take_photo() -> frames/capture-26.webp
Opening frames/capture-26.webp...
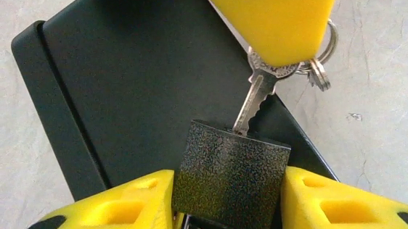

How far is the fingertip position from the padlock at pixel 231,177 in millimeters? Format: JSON {"result_mm": 12}
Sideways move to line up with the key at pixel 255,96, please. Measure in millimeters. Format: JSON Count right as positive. {"right_mm": 9}
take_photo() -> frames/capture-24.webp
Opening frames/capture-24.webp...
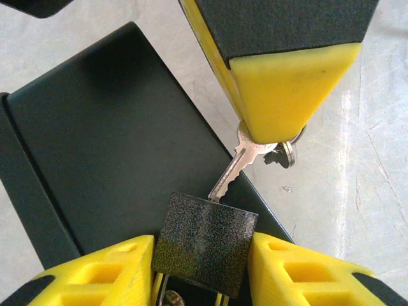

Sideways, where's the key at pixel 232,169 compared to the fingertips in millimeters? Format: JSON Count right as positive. {"right_mm": 12}
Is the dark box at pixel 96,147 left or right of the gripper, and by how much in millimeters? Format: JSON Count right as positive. {"right_mm": -45}
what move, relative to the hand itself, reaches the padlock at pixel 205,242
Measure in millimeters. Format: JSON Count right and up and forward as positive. {"right_mm": 1, "up_mm": 10, "forward_mm": -6}
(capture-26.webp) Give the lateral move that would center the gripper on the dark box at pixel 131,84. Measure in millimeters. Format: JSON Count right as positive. {"right_mm": -39}
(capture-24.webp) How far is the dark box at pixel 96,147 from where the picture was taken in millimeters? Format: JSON {"result_mm": 105}
